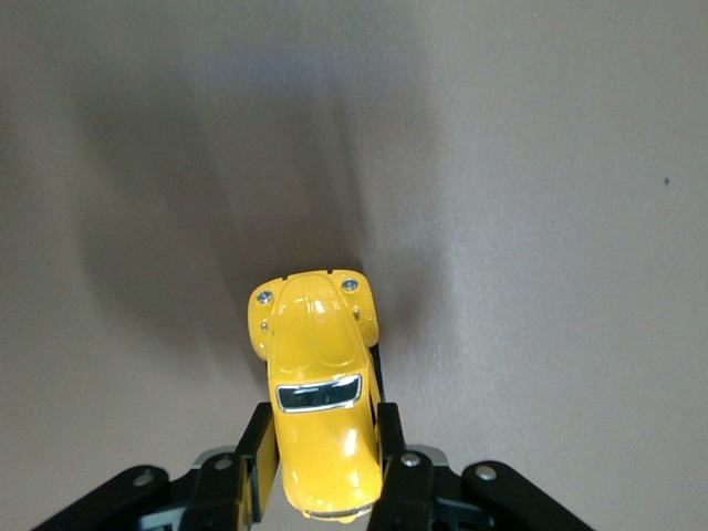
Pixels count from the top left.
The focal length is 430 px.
> At what distance from the camera does the surface at (x=596, y=126) appear? No need to be exact. Reply in plain English.
Close to 153mm.
> At what distance from the camera does the surface at (x=320, y=133) appear? No need to be exact. Reply in plain English.
Close to 152mm.
> At what distance from the camera does the surface at (x=308, y=274) appear? No need to be exact. Reply in plain English.
Close to 147mm.
> At what distance from the camera does the surface at (x=117, y=405) appear? No need to be exact. Reply in plain English.
Close to 174mm.
